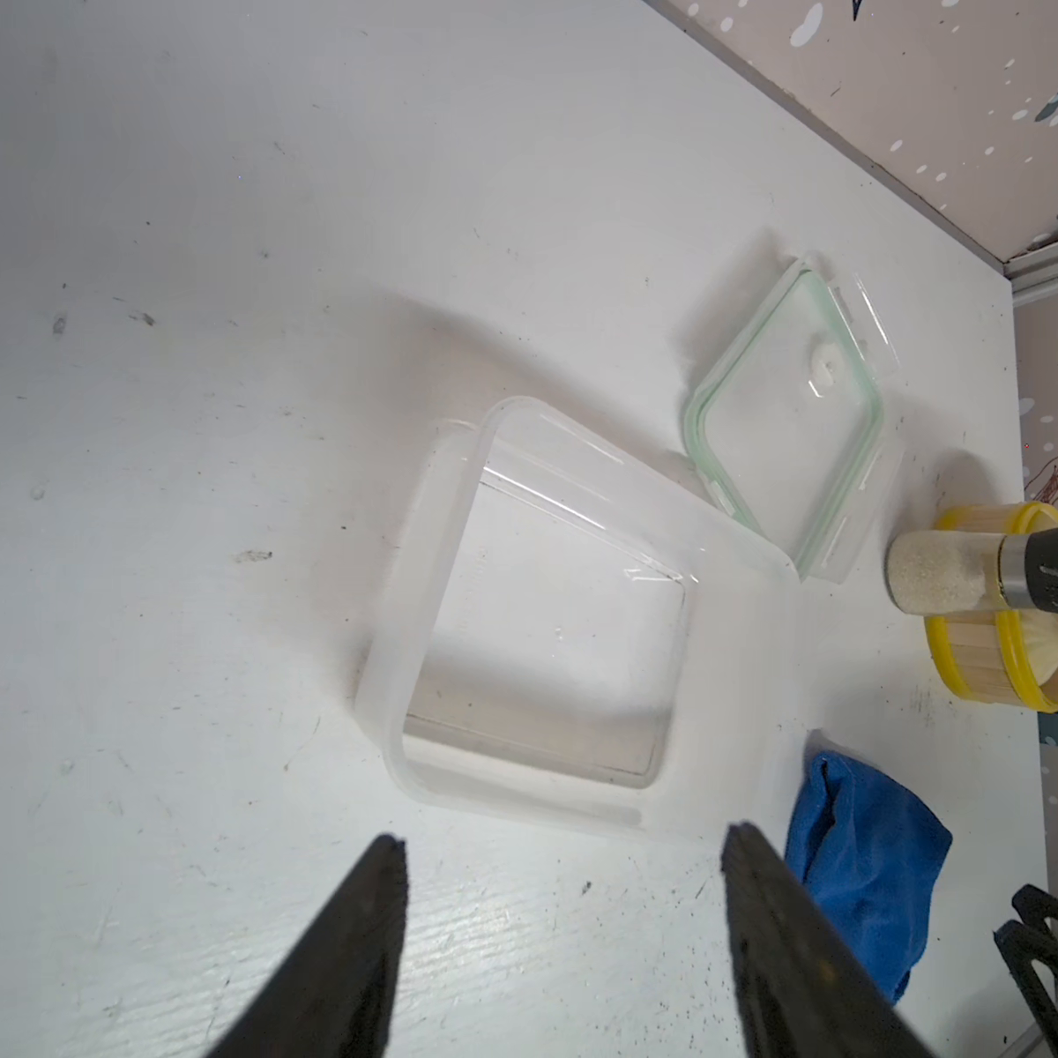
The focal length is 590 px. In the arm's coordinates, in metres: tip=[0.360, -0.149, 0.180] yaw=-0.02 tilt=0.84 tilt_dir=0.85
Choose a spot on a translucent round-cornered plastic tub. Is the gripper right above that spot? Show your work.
Translucent round-cornered plastic tub: at (577, 681)
Where the gripper would land: (305, 709)
Error right in the image ≈ 0.129 m
Error up in the image ≈ 0.002 m
Image right, in the arm's axes = (cos(yaw), sin(yaw)) = (cos(-0.02), sin(-0.02)) = (1.000, -0.020)
Image up, in the arm's axes = (-sin(yaw), cos(yaw)) = (0.020, 1.000)
Move = error right × image right + error up × image up = 0.129 × (1.000, -0.020) + 0.002 × (0.020, 1.000) = (0.129, -0.001) m
Target = tip + move = (0.360, -0.149) + (0.129, -0.001) = (0.489, -0.150) m
Length of the move = √(0.129² + (-0.001)²) = 0.129 m
Lined up (within 0.02 m)? 0.129 ≥ 0.02, so no
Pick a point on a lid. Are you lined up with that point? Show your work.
Lid: at (784, 428)
Where the gripper would land: (305, 709)
Error right in the image ≈ 0.307 m
Error up in the image ≈ 0.152 m
Image right, in the arm's axes = (cos(yaw), sin(yaw)) = (cos(-0.02), sin(-0.02)) = (1.000, -0.020)
Image up, in the arm's axes = (-sin(yaw), cos(yaw)) = (0.020, 1.000)
Move = error right × image right + error up × image up = 0.307 × (1.000, -0.020) + 0.152 × (0.020, 1.000) = (0.310, 0.146) m
Target = tip + move = (0.360, -0.149) + (0.310, 0.146) = (0.670, -0.003) m
Length of the move = √(0.310² + 0.146²) = 0.343 m
Lined up (within 0.02 m)? 0.343 ≥ 0.02, so no
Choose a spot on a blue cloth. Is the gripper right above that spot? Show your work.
Blue cloth: at (866, 839)
Where the gripper would land: (305, 709)
Error right in the image ≈ 0.351 m
Error up in the image ≈ -0.109 m
Image right, in the arm's axes = (cos(yaw), sin(yaw)) = (cos(-0.02), sin(-0.02)) = (1.000, -0.020)
Image up, in the arm's axes = (-sin(yaw), cos(yaw)) = (0.020, 1.000)
Move = error right × image right + error up × image up = 0.351 × (1.000, -0.020) + (-0.109) × (0.020, 1.000) = (0.349, -0.116) m
Target = tip + move = (0.360, -0.149) + (0.349, -0.116) = (0.709, -0.265) m
Length of the move = √(0.349² + (-0.116)²) = 0.368 m
Lined up (within 0.02 m)? 0.368 ≥ 0.02, so no
